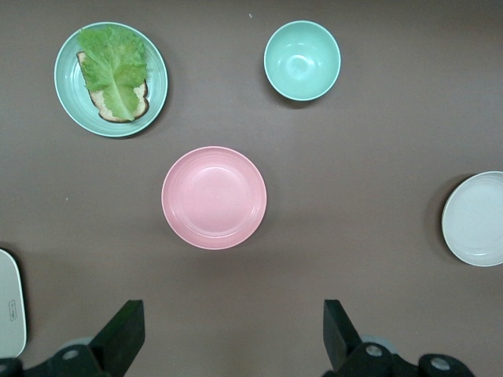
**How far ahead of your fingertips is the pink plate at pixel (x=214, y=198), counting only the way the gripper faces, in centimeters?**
Around 43.7cm forward.

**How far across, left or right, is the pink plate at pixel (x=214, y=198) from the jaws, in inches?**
Best guess: 2.6in left.

